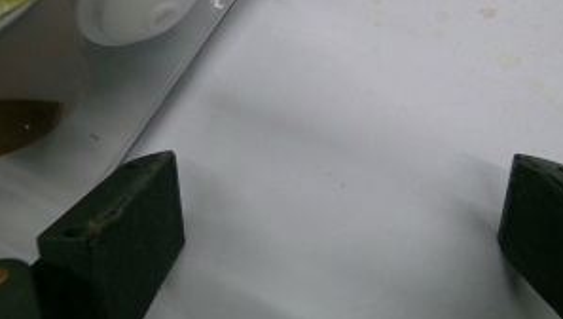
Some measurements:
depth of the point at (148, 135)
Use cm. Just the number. 11.7
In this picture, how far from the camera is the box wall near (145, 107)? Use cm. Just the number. 12.1
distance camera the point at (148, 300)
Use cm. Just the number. 7.5
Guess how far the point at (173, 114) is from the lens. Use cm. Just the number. 11.9
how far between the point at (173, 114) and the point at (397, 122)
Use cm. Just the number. 6.4
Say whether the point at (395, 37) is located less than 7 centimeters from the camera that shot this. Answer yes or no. No
